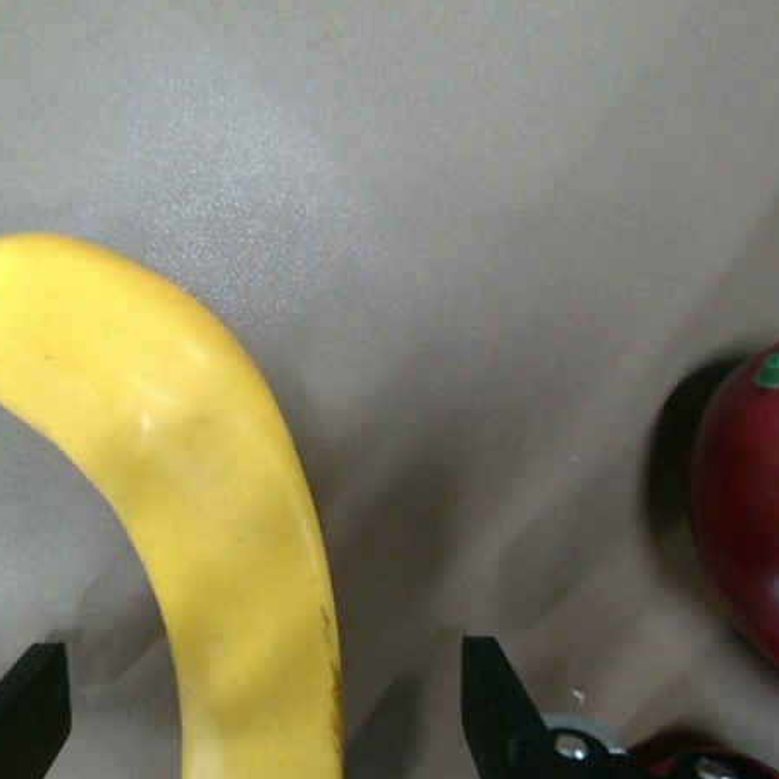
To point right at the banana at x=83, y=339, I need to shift 2.9 cm left and 7.7 cm up.
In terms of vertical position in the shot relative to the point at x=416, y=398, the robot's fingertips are further down.
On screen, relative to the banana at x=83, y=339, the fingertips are lower.
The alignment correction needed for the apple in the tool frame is 9.6 cm right and 5.7 cm up.
